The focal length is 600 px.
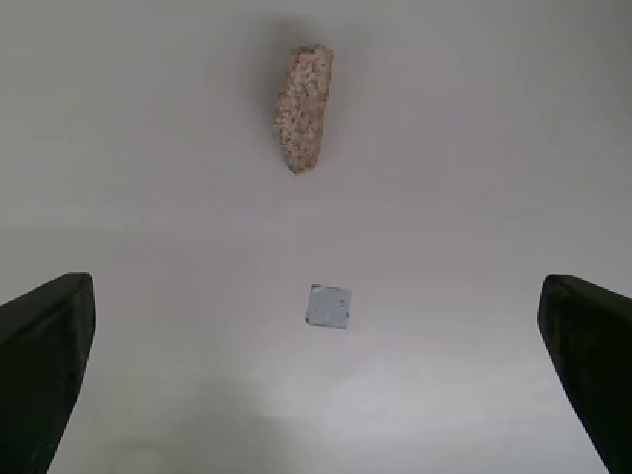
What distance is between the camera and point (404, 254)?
1.142ft

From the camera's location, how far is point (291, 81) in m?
0.268

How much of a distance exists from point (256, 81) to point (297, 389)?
17.7 cm

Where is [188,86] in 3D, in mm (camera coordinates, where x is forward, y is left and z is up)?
(312, 68, 80)

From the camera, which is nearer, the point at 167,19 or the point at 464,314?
the point at 167,19

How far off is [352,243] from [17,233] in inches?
7.28

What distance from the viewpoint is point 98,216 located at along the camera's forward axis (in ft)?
1.048

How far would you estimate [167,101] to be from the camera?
1.022 feet

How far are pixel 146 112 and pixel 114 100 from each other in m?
0.018

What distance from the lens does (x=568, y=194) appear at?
0.355 metres

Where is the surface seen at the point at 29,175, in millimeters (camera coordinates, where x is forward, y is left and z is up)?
(310, 154, 33)

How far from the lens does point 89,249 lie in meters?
0.323

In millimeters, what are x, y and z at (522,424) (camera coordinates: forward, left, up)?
(380, -123, -112)

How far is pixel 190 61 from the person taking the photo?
309 mm

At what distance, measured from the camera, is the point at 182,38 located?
306mm

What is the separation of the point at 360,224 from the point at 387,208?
18mm

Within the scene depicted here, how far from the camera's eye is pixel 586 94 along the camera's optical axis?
1.129 feet

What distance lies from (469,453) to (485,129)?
194 millimetres

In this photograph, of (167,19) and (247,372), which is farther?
(247,372)

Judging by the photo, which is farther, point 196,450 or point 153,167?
point 196,450

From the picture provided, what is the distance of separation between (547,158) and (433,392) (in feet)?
0.492
